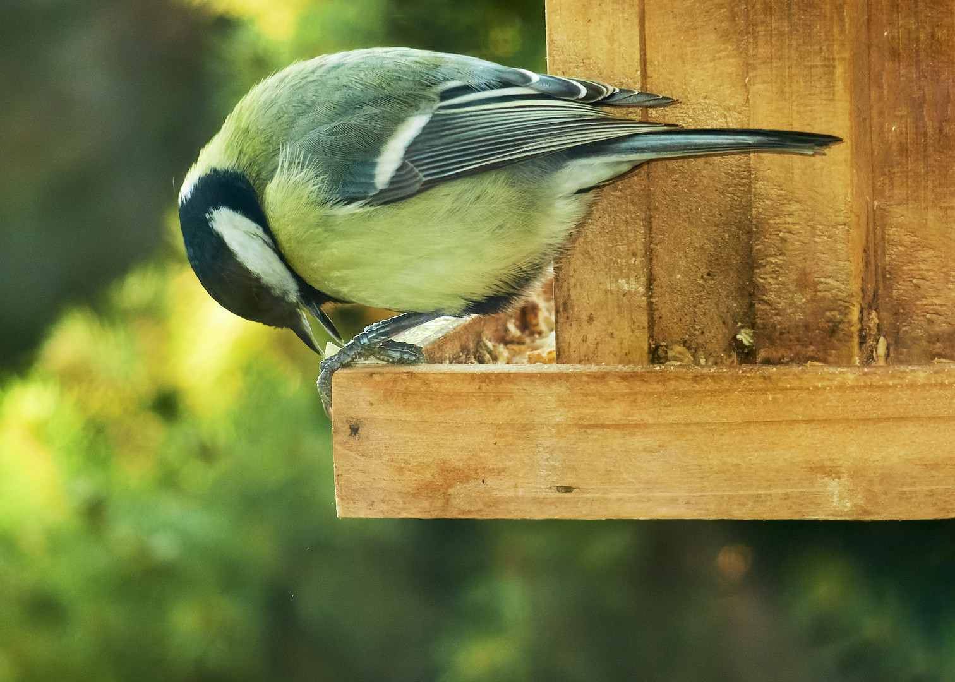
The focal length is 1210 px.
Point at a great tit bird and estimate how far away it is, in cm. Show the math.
Location: (414, 186)
Edges: (184, 234), (839, 139)
Size in the image = sqrt((839 - 184)^2 + (234 - 139)^2) = 662 px
Real size ≈ 12.0 cm
Distance from the camera = focal length * real size / size in the image = 1210 * 12.0 / 662 = 21.9 cm
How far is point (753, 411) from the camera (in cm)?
19.0
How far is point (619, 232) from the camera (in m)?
0.22
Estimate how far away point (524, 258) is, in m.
0.22
